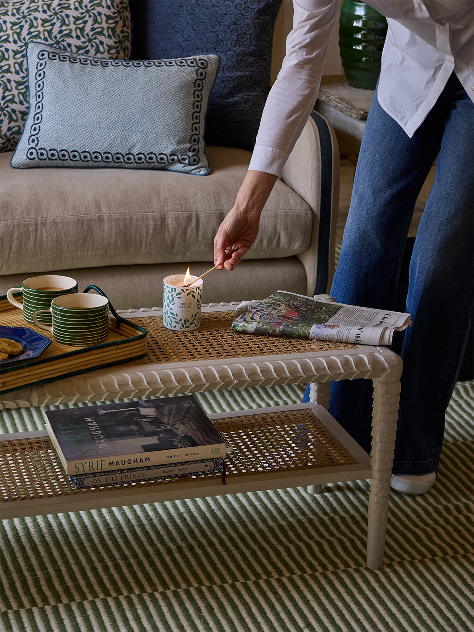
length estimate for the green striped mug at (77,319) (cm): 11
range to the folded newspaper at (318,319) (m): 1.79
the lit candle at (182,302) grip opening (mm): 61
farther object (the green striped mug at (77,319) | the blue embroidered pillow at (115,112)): blue embroidered pillow
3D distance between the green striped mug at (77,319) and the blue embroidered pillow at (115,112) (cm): 101
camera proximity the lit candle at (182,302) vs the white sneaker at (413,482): lit candle
